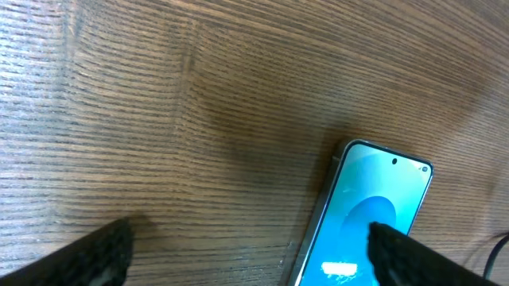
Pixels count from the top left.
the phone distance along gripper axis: 1.7 in.
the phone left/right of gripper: Right.
